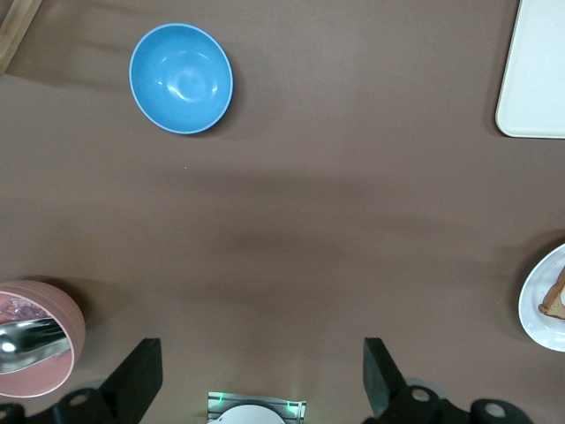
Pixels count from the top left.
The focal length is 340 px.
Sliding the blue bowl seen at (181, 77) over to the pink bowl seen at (36, 380) would move it in the image in this vertical direction: down.
Carrying the pink bowl seen at (36, 380) to the blue bowl seen at (181, 77) means a horizontal move to the right in the frame.
For the plate seen at (546, 330) to end up where the pink bowl seen at (36, 380) is, the camera-frame move is 875 mm left, 78 mm down and 17 mm back.
